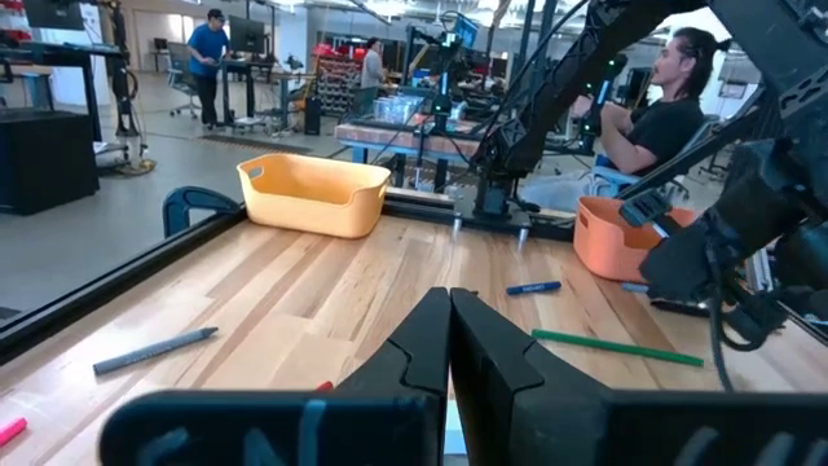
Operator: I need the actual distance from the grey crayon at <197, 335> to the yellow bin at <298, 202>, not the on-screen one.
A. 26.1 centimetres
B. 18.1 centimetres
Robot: A.
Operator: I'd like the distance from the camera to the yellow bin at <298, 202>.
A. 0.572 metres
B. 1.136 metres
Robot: A.
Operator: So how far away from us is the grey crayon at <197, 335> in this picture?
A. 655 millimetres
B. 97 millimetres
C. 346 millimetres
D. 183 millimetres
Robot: C.
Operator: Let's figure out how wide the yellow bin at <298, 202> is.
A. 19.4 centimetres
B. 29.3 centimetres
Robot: A.
